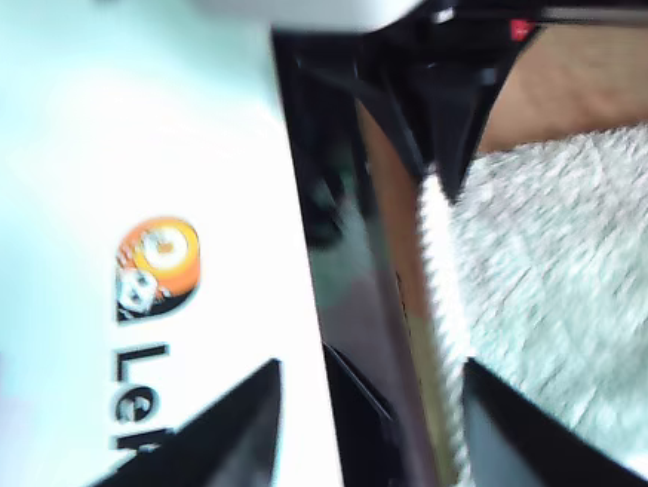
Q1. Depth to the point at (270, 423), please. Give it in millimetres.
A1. About 115 millimetres

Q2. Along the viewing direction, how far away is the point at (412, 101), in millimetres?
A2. About 248 millimetres

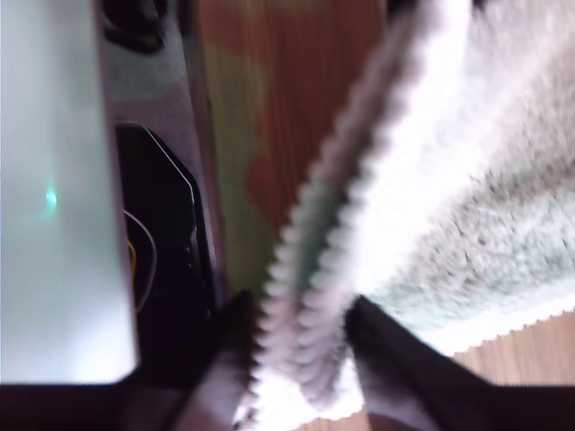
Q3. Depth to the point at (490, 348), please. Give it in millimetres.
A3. About 160 millimetres

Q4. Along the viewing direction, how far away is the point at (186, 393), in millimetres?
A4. About 74 millimetres

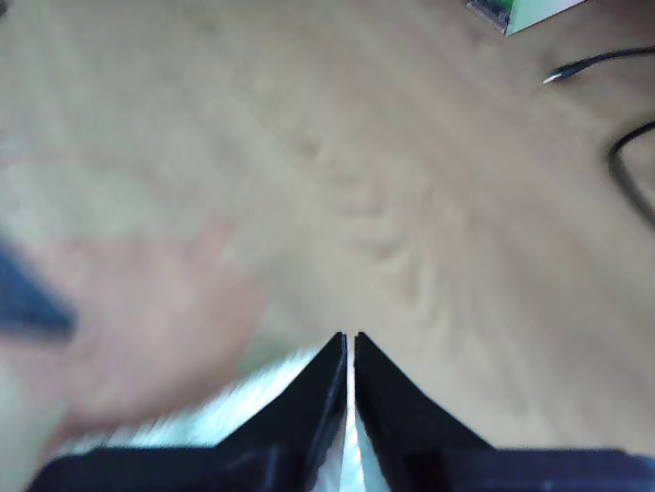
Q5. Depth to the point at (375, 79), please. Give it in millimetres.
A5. About 350 millimetres

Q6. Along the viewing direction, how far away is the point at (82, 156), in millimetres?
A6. About 324 millimetres

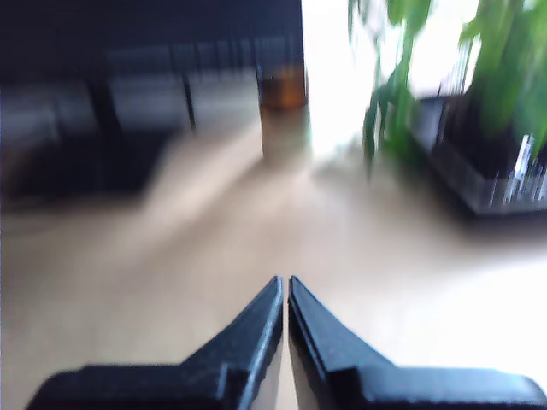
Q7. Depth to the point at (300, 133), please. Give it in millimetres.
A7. About 520 millimetres

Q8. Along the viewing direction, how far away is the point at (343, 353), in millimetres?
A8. About 82 millimetres

